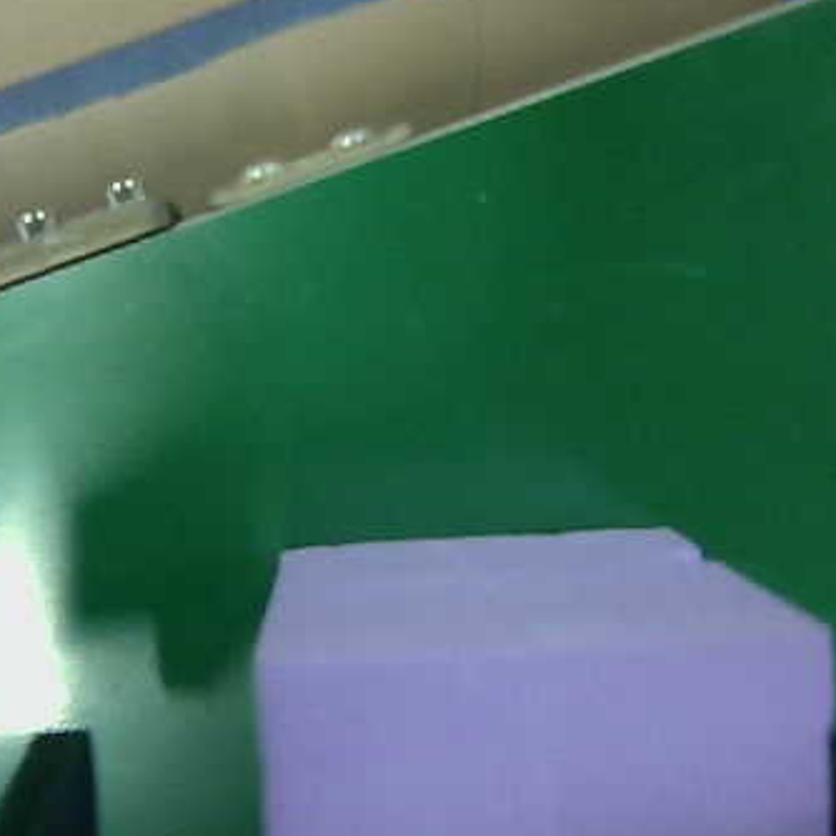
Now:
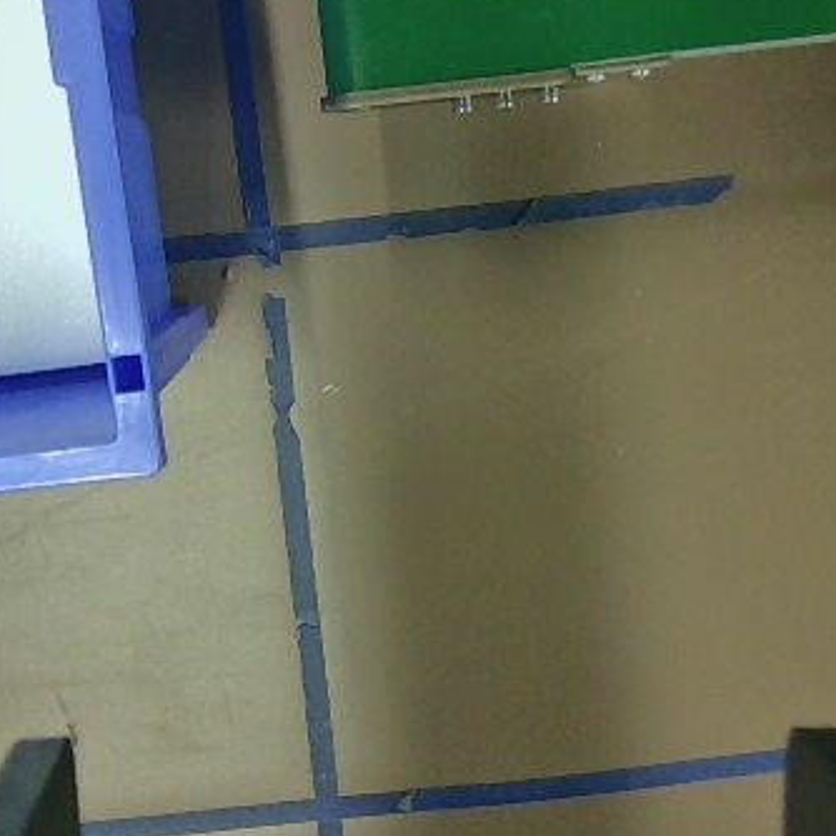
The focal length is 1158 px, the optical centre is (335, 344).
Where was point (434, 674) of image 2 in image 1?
out of view
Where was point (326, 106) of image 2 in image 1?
out of view
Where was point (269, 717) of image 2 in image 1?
out of view
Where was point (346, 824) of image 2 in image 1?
out of view
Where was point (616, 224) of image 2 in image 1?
out of view
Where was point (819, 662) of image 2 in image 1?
out of view
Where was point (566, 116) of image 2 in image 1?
out of view
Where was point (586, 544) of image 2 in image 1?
out of view
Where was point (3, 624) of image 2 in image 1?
out of view
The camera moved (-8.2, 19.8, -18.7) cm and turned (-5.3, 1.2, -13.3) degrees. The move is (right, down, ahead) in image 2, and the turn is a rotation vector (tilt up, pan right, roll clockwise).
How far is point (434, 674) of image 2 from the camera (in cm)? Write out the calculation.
Same point in image 1: out of view, so can't triangulate
Depth ≈ 47.8 cm
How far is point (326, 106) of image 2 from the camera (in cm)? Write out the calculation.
Same point in image 1: out of view, so can't triangulate
Depth ≈ 38.9 cm
